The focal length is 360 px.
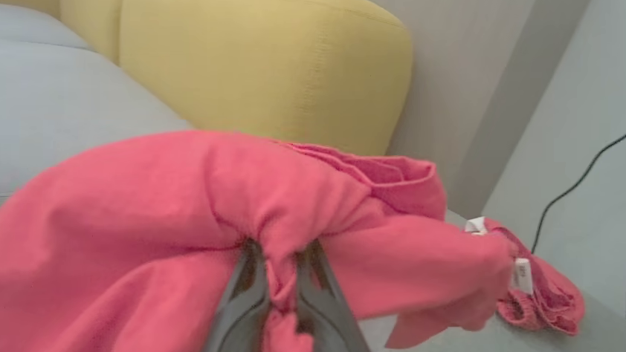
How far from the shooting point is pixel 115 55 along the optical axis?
142.4cm

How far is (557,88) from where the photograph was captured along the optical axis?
86.1 cm

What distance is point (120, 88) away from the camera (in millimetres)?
926

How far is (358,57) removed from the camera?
2.197 ft

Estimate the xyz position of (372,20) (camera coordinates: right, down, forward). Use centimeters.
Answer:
(10.3, -27.6, 68.3)

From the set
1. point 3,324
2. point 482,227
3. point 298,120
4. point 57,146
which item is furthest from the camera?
point 298,120

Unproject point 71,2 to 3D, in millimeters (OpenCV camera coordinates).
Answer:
(-1300, -943, 1911)

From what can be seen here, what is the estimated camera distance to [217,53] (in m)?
0.831

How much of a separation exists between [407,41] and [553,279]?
509 millimetres

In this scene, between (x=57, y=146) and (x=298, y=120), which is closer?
(x=57, y=146)

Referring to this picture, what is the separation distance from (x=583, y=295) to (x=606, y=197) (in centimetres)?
37.5

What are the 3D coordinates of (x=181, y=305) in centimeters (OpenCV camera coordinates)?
(-3.1, 3.0, 8.0)

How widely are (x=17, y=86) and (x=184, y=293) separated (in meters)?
0.899

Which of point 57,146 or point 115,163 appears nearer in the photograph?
point 115,163

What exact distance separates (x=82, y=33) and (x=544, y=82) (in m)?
1.935

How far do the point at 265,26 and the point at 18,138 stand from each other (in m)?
0.466

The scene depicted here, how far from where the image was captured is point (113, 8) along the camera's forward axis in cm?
140.5

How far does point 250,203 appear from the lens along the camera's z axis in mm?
92

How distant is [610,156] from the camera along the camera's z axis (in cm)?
78.6

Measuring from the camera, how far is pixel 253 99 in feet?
2.405

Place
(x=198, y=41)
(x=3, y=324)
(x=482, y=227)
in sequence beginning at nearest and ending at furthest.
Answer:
(x=3, y=324) → (x=482, y=227) → (x=198, y=41)

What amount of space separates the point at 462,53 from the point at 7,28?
66.43 inches

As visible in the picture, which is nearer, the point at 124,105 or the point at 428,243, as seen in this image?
the point at 428,243
